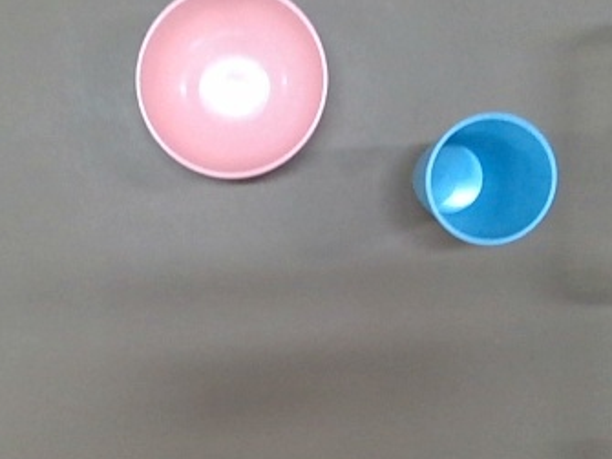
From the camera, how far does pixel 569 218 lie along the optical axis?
0.581 metres

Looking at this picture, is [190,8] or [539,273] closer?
[190,8]

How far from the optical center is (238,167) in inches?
20.57

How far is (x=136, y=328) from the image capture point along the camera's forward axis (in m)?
0.563

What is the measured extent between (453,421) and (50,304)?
1.128 ft

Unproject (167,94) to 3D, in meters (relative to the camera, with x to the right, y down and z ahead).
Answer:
(-0.104, -0.100, 0.524)

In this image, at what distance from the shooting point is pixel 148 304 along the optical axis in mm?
562

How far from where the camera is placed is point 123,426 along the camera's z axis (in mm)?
568

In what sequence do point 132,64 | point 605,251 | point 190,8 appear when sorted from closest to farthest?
point 190,8 → point 132,64 → point 605,251

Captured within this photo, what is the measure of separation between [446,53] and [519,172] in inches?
4.59

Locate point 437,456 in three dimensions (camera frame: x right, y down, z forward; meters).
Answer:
(0.108, 0.188, 0.588)

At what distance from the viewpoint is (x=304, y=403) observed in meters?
0.577

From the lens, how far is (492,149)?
1.754 feet

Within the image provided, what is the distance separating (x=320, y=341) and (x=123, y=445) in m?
0.186

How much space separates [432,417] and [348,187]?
0.201 metres

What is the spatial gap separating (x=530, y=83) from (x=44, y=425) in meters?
0.477

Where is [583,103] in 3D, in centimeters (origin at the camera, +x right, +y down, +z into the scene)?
(21.4, -9.7, 57.5)

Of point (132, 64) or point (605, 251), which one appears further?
point (605, 251)

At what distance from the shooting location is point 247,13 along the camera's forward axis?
0.518 metres

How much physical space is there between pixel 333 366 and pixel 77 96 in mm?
297

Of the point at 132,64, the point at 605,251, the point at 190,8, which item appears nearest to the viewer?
the point at 190,8

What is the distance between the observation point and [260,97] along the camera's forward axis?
0.542 meters

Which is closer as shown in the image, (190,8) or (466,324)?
(190,8)
